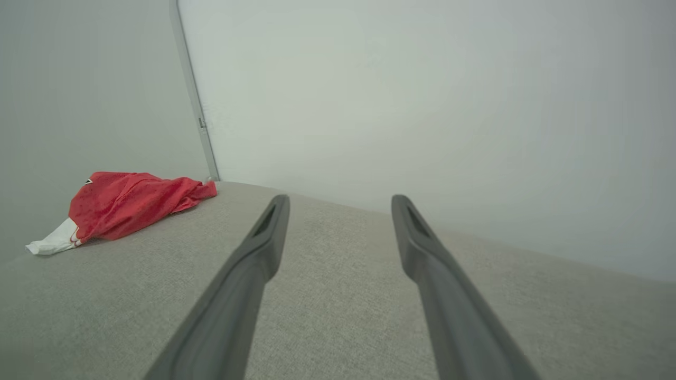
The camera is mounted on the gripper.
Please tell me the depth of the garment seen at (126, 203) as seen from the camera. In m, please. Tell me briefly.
Somewhere near 0.402 m.
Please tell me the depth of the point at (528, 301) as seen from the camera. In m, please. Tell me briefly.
Somewhere near 0.252 m.
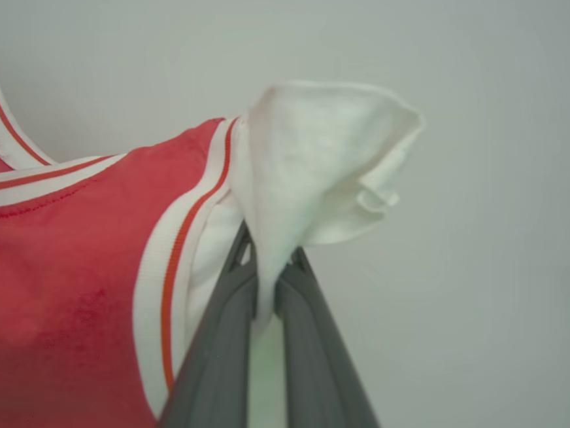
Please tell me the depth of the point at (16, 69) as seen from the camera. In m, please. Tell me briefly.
Somewhere near 0.279 m.
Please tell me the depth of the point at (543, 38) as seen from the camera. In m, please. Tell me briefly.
Somewhere near 0.251 m.
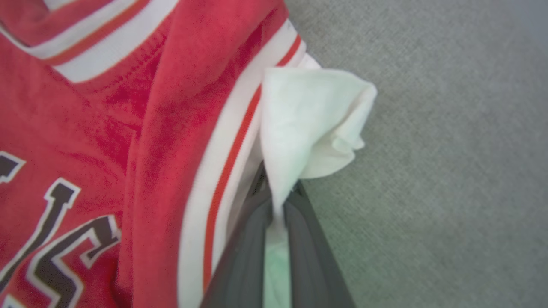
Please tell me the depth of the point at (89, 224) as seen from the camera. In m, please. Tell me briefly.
Somewhere near 0.090 m.
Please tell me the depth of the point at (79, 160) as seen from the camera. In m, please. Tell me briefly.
Somewhere near 0.093 m.
